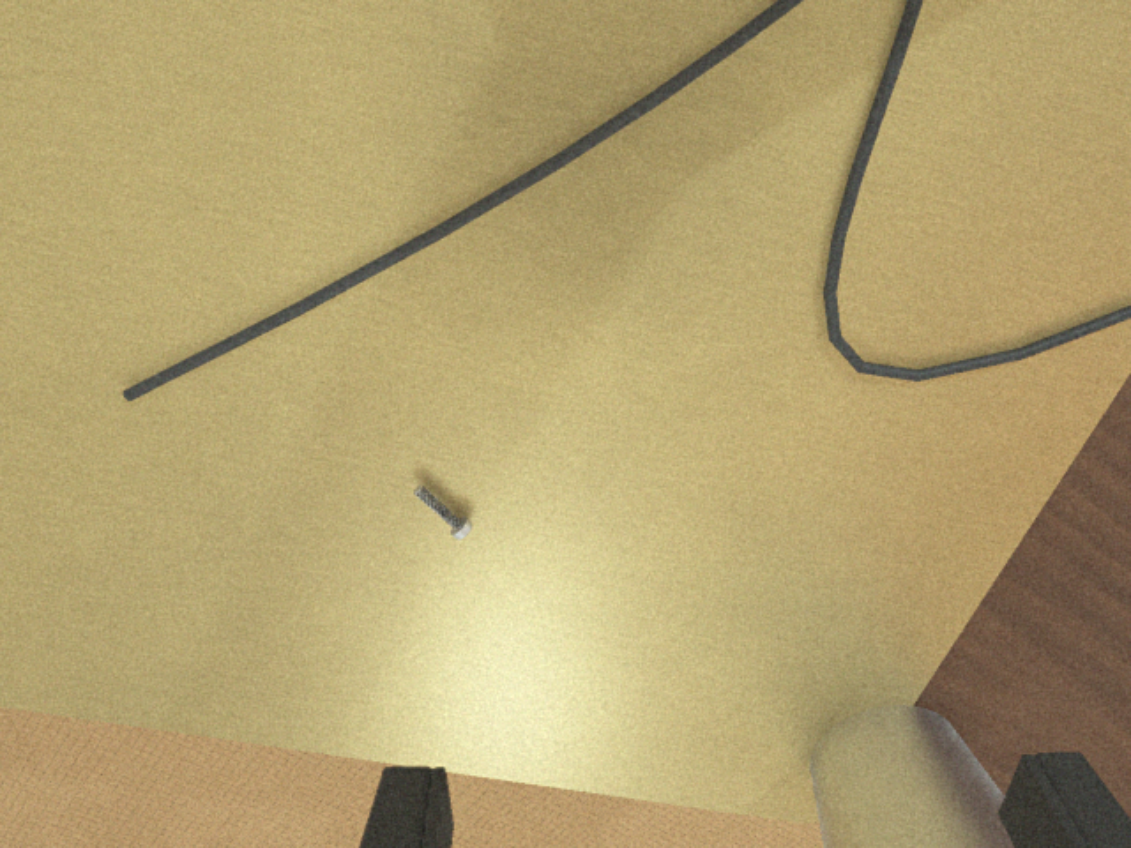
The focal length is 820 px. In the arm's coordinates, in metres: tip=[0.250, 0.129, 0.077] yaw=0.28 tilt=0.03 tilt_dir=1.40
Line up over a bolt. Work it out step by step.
Bolt: at (444, 513)
Going straight down, the gripper lands at: (631, 356)
Error right in the picture ≈ -0.061 m
Error up in the picture ≈ -0.051 m
Picture right, in the arm's axes = (cos(yaw), sin(yaw)) = (cos(0.28), sin(0.28)) = (0.961, 0.276)
Picture up, in the arm's axes = (-sin(yaw), cos(yaw)) = (-0.276, 0.961)
Move = error right · picture right + error up · picture up = -0.061 · (0.961, 0.276) + (-0.051) · (-0.276, 0.961) = (-0.045, -0.066) m
Goal = tip + move = (0.250, 0.129) + (-0.045, -0.066) = (0.205, 0.063) m
Length of the move = √((-0.045)² + (-0.066)²) = 0.080 m
Already lined up (within 0.02 m)? 0.080 ≥ 0.02, so no
